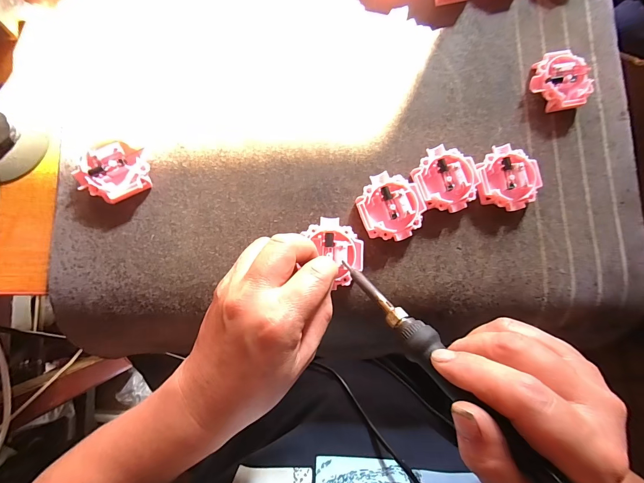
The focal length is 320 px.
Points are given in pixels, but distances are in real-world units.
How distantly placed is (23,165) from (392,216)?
0.302m

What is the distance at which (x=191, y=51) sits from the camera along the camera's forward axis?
0.288m

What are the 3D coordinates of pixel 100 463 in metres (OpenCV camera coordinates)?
(-0.149, 0.150, 0.215)

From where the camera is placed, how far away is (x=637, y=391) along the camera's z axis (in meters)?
0.994

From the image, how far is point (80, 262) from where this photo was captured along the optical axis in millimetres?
245

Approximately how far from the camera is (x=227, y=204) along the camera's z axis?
260 mm

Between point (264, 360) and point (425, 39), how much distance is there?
0.304 meters

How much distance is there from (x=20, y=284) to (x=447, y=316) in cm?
34.2

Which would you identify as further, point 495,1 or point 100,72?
point 495,1

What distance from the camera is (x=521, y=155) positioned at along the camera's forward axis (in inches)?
10.74

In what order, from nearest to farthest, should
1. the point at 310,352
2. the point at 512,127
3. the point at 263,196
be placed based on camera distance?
the point at 310,352 < the point at 263,196 < the point at 512,127

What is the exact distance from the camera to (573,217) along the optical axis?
283 mm

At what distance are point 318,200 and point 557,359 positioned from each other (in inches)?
7.35

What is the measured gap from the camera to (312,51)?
294 mm

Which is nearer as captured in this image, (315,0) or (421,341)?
(421,341)

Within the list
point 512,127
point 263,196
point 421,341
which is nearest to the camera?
point 421,341

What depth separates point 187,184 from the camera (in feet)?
0.851

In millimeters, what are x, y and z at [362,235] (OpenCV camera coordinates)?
(34, -5, 265)

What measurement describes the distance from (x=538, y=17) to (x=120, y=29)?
0.388 meters

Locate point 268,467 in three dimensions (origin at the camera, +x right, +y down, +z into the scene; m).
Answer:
(-0.046, 0.195, 0.275)

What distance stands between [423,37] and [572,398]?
0.298 metres

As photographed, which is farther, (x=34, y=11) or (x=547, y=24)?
(x=547, y=24)

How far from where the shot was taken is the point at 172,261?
9.84 inches
